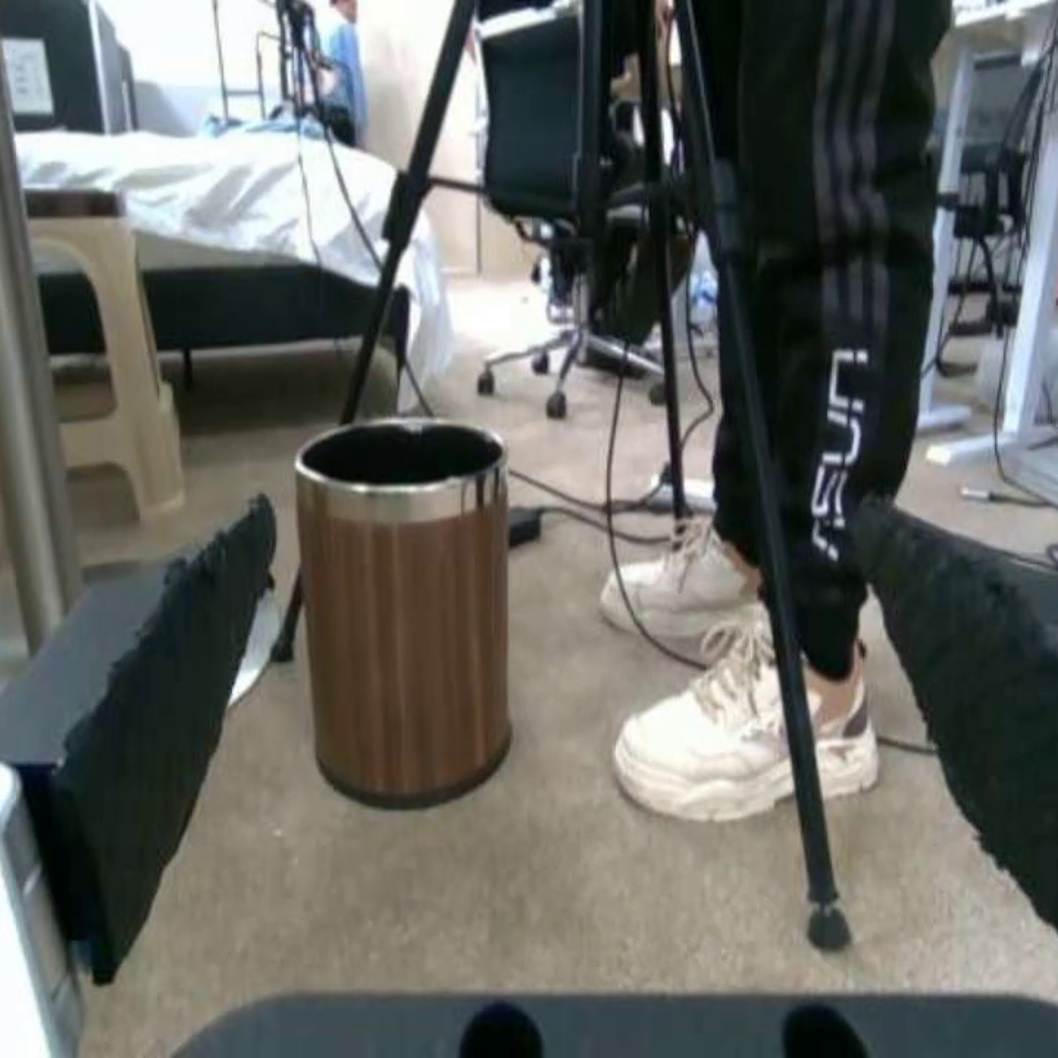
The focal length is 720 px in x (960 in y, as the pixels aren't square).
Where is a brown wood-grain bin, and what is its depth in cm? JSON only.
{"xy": [404, 610], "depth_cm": 65.2}
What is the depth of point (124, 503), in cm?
145.4
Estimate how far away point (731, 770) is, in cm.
67.0
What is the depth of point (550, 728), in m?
0.798
